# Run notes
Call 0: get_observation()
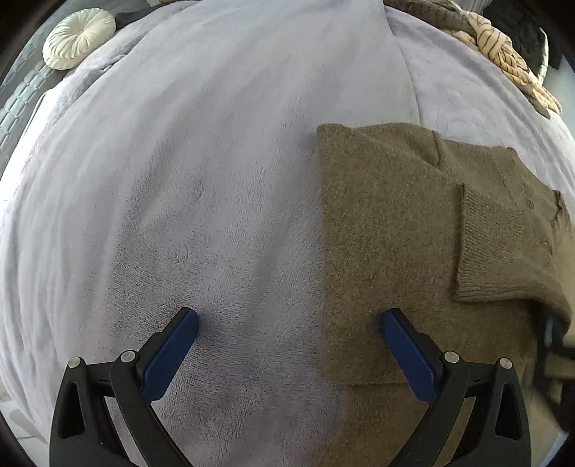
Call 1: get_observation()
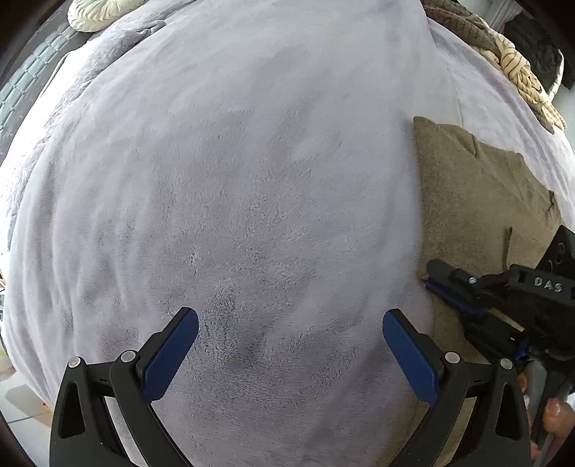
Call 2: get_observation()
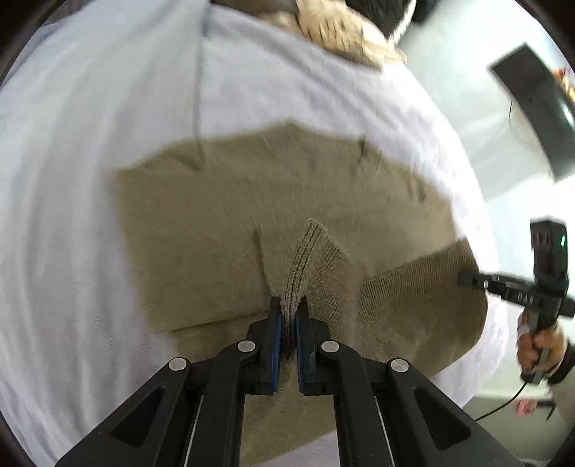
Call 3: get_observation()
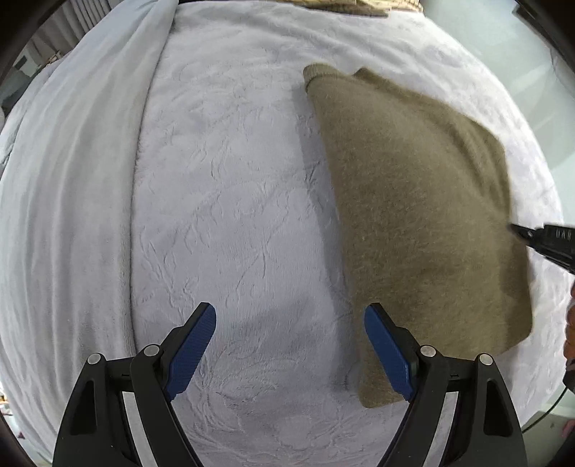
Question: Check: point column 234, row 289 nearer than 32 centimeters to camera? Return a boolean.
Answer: True

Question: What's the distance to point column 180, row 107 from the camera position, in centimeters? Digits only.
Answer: 22.3

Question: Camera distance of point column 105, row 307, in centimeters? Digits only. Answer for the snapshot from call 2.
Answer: 14.6

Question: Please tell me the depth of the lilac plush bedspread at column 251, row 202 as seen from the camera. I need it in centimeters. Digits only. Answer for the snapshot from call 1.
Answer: 17.1

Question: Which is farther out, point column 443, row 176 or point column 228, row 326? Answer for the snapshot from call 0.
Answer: point column 443, row 176

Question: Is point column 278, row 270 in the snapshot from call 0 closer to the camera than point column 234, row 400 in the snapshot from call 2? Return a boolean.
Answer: False

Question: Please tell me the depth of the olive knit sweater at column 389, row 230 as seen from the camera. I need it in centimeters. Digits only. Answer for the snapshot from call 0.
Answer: 13.2

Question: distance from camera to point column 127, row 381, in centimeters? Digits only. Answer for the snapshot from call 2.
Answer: 13.0

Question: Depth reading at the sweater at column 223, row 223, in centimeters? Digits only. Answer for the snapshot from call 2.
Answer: 21.0

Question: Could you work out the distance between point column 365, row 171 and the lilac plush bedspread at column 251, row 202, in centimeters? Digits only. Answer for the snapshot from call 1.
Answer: 10.4

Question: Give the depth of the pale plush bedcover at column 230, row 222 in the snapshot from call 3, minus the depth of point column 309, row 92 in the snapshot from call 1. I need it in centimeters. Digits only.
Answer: -3.5

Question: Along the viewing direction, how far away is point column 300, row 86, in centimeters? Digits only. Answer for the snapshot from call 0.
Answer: 17.5

